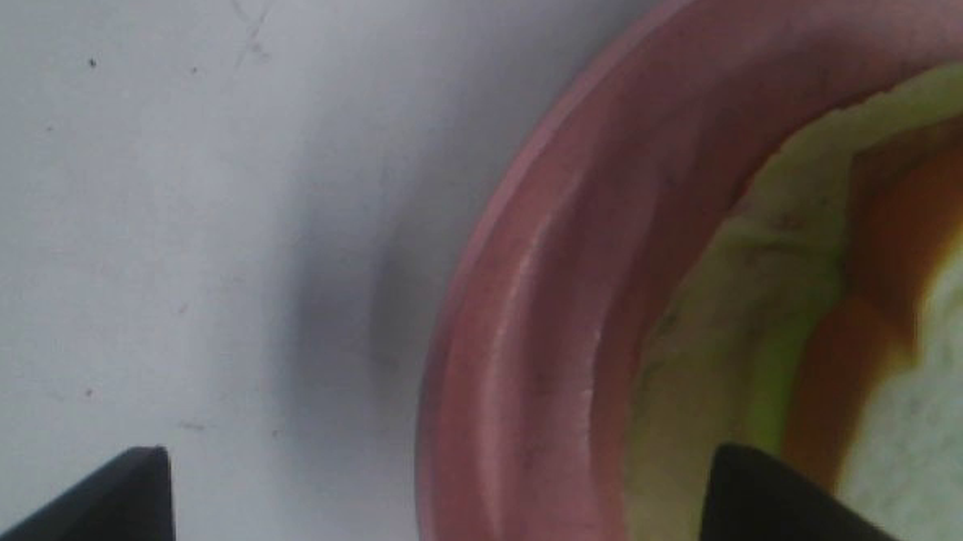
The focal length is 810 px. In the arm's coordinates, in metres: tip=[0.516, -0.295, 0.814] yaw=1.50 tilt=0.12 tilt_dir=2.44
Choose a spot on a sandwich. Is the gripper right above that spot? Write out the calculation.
Sandwich: pixel (898, 277)
Going straight down, the gripper lands at: (417, 361)
Offset right in the image ≈ 0.077 m
Offset up in the image ≈ 0.030 m
Image right, in the arm's axes = (cos(yaw), sin(yaw)) = (cos(1.50), sin(1.50)) = (0.071, 0.997)
Image up, in the arm's axes = (-sin(yaw), cos(yaw)) = (-0.997, 0.071)
Move = offset right × image right + offset up × image up = 0.077 × (0.071, 0.997) + 0.030 × (-0.997, 0.071) = (-0.024, 0.079) m
Goal = tip + move = (0.516, -0.295) + (-0.024, 0.079) = (0.492, -0.216) m
Distance to move = √((-0.024)² + 0.079²) = 0.083 m
Lined up (within 0.02 m)? 0.083 ≥ 0.02, so no
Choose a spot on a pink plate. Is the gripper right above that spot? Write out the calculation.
Pink plate: pixel (540, 393)
Going straight down, the gripper lands at: (417, 361)
Offset right in the image ≈ 0.025 m
Offset up in the image ≈ -0.004 m
Image right, in the arm's axes = (cos(yaw), sin(yaw)) = (cos(1.50), sin(1.50)) = (0.071, 0.997)
Image up, in the arm's axes = (-sin(yaw), cos(yaw)) = (-0.997, 0.071)
Move = offset right × image right + offset up × image up = 0.025 × (0.071, 0.997) + (-0.004) × (-0.997, 0.071) = (0.006, 0.025) m
Goal = tip + move = (0.516, -0.295) + (0.006, 0.025) = (0.522, -0.270) m
Distance to move = √(0.006² + 0.025²) = 0.026 m
Lined up (within 0.02 m)? 0.026 ≥ 0.02, so no
